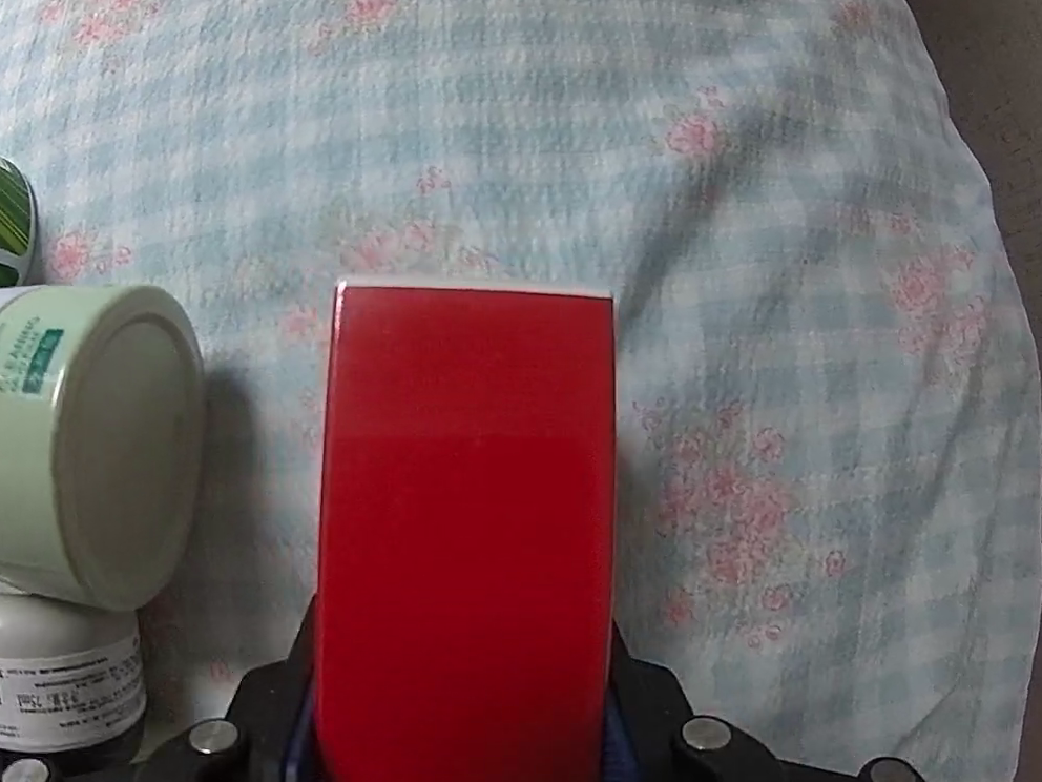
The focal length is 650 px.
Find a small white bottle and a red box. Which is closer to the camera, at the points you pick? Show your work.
Small white bottle: pixel (42, 677), depth ≈ 11.8 cm
Red box: pixel (467, 572), depth ≈ 8.6 cm
Compare the depths: 8.6 < 11.8
Closer to the camera: red box
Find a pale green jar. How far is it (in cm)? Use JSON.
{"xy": [74, 435], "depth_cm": 10.0}
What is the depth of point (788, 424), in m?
0.145
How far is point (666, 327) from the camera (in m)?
0.145
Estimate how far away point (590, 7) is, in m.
0.150
